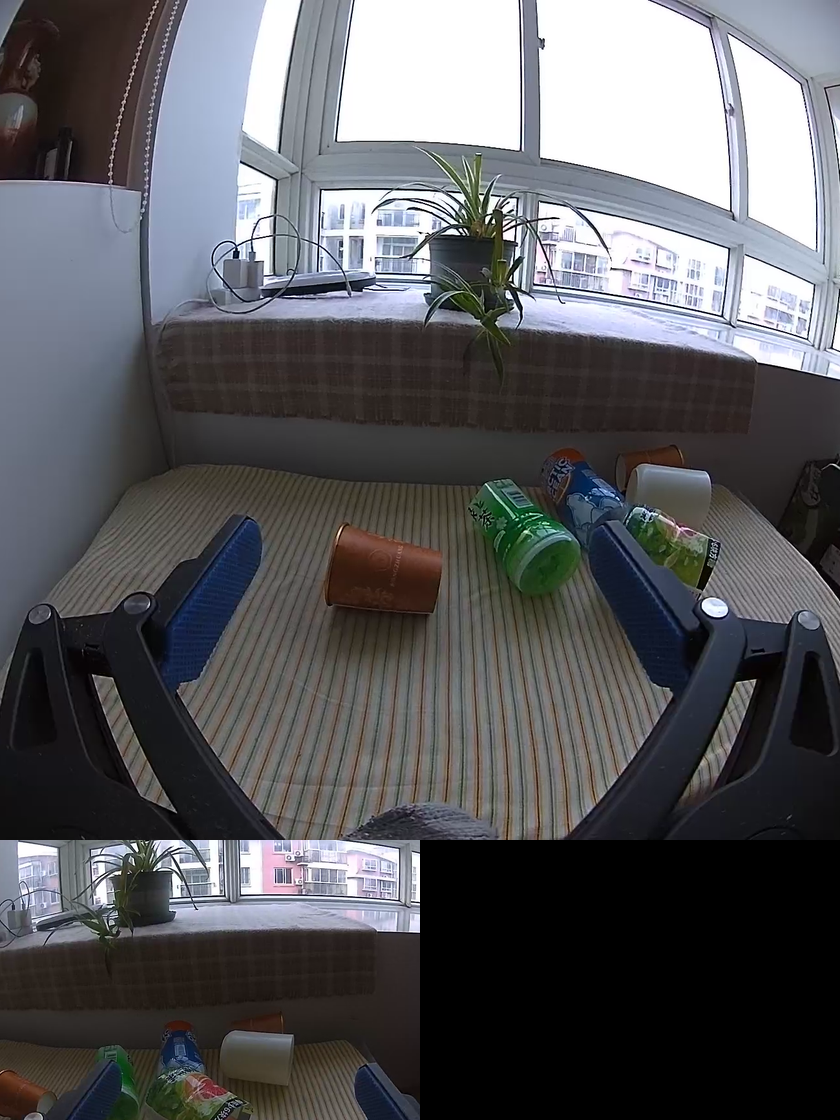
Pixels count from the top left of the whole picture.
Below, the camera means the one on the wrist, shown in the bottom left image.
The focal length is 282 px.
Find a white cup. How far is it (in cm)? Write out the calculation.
Position in the image: (257, 1057)
Edge pixels: (219, 1053), (292, 1060)
Size in pixels = √((292 - 219)² + (1060 - 1053)²) = 73 px
True size ≈ 9.9 cm
Distance = focal length · true size / size in pixels = 282 · 9.9 / 73 = 38.2 cm
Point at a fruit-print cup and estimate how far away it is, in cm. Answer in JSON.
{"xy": [200, 1110], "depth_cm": 23.9}
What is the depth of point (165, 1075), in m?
0.28
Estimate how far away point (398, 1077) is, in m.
0.59
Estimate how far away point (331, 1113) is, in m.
0.31
